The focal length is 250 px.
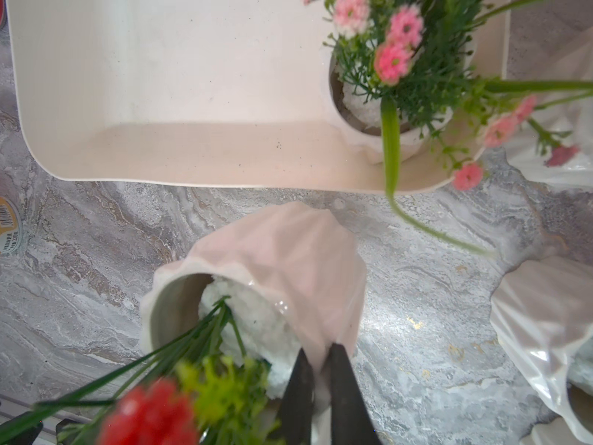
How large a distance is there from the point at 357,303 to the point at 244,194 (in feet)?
0.587

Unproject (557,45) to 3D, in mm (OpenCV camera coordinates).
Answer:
(196, -123, 167)

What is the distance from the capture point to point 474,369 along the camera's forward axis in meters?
0.215

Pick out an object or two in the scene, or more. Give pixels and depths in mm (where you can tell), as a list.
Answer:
- storage box (193, 154): 272 mm
- marble table (443, 231): 209 mm
- pink-flowered pot (363, 141): 142 mm
- red-flowered pot (289, 250)

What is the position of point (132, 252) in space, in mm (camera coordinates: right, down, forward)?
(-195, 33, 320)

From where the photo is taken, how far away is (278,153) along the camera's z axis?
0.243 m

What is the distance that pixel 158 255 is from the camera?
309 millimetres

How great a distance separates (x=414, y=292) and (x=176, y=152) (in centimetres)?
27.6

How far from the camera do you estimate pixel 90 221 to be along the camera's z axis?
13.14 inches

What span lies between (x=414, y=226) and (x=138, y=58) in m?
0.324

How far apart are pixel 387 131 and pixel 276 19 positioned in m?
0.197

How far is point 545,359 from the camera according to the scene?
13.8 centimetres

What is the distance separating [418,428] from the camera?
239 millimetres

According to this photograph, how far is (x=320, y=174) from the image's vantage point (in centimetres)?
23.2

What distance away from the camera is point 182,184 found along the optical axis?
19.0cm

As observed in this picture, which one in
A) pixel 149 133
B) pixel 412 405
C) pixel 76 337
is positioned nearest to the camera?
pixel 412 405

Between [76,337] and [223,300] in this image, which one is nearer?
[223,300]

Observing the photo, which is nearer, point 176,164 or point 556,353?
point 556,353
